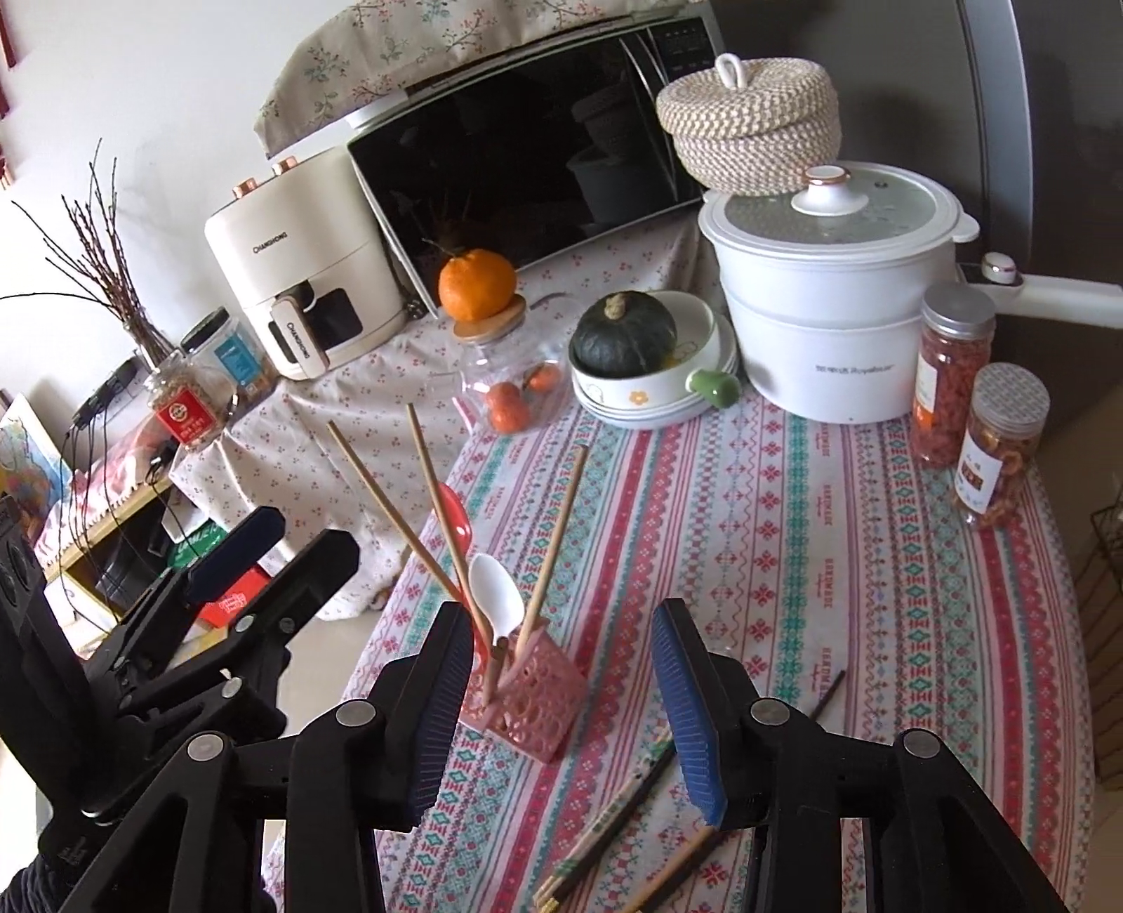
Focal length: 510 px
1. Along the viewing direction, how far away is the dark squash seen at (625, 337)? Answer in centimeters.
47 centimeters
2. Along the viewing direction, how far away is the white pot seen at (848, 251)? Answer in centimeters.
30 centimeters
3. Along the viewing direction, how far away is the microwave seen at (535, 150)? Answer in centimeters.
52 centimeters
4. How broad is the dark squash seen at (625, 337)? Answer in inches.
4 inches
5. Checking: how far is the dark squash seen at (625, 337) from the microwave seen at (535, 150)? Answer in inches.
11 inches
